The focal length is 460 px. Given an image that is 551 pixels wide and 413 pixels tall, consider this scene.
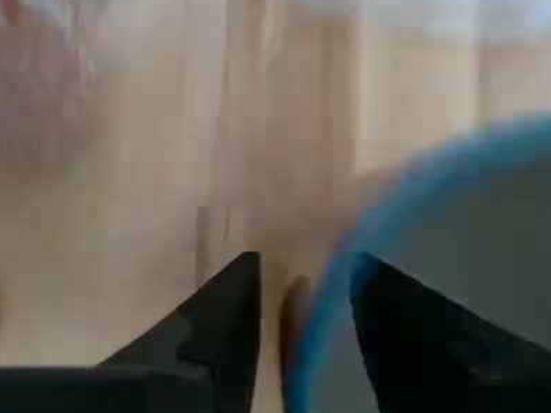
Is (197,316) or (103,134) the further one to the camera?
(103,134)

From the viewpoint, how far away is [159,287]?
15.9 centimetres

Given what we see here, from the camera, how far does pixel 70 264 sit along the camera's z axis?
15.5cm

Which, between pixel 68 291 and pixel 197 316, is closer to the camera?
pixel 197 316

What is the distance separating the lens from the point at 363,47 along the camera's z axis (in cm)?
17.1

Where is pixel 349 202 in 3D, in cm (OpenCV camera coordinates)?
(2.7, -0.1, 16.6)

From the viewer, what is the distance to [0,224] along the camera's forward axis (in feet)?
0.502

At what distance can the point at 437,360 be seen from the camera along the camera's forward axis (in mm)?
65

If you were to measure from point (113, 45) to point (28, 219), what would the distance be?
68 mm

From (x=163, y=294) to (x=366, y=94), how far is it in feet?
0.340

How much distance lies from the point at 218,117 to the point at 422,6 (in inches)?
3.61

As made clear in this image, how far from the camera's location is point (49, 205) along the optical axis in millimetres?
155

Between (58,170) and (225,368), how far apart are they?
12.1cm

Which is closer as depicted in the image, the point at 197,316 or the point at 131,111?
the point at 197,316

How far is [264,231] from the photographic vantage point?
0.539 feet

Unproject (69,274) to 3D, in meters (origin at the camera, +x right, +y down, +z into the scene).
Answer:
(-0.070, 0.023, 0.155)

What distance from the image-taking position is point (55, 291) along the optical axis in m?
0.154

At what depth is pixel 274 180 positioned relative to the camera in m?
0.164

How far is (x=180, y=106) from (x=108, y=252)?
57mm

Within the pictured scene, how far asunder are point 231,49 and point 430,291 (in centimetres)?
11.8

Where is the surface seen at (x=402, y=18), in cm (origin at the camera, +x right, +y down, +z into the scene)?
(5.0, -7.3, 17.6)
